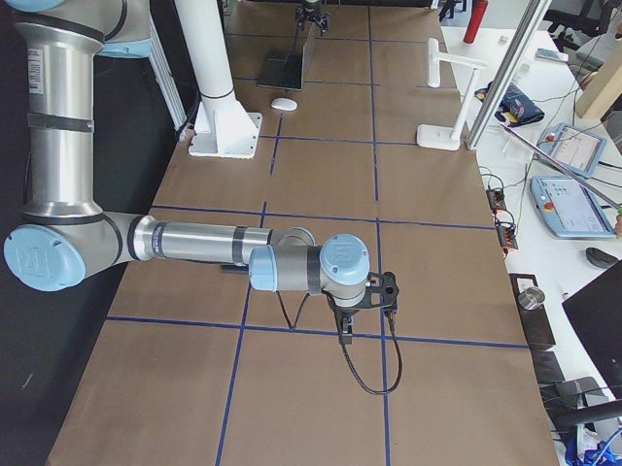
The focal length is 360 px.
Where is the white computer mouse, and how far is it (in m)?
(283, 104), 1.577 m
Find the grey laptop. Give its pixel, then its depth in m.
(284, 71), 1.747 m
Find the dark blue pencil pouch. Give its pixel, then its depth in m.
(516, 107), 1.720 m
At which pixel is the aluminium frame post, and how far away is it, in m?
(532, 16), 1.022 m
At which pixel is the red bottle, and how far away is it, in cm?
(476, 15), 200.5 cm
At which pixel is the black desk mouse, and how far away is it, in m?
(602, 259), 1.246 m
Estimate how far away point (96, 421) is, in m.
0.89
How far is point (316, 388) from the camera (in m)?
0.93
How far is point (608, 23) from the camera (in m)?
2.92
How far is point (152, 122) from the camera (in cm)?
142.8
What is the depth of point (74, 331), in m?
1.06
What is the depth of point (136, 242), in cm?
70.9
